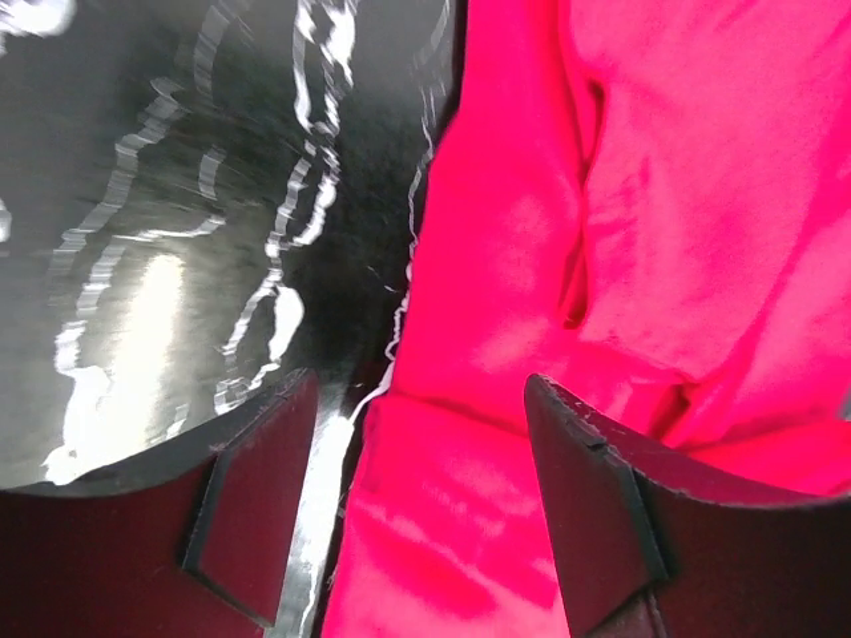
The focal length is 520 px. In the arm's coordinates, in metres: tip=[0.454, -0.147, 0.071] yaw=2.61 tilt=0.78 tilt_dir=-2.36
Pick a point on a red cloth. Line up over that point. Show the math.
Red cloth: pixel (636, 238)
Going straight down, the gripper lands at: (391, 359)
Gap right in the image ≈ 0.088 m
Gap up in the image ≈ 0.046 m
Image right, in the arm's axes = (cos(yaw), sin(yaw)) = (cos(2.61), sin(2.61)) = (-0.862, 0.507)
Image up, in the arm's axes = (-sin(yaw), cos(yaw)) = (-0.507, -0.862)
Move = gap right × image right + gap up × image up = 0.088 × (-0.862, 0.507) + 0.046 × (-0.507, -0.862) = (-0.099, 0.005) m
New position = tip + move = (0.454, -0.147) + (-0.099, 0.005) = (0.355, -0.142) m
Distance to move = √((-0.099)² + 0.005²) = 0.099 m
Lined up to begin with (within 0.02 m)? 0.099 ≥ 0.02, so no
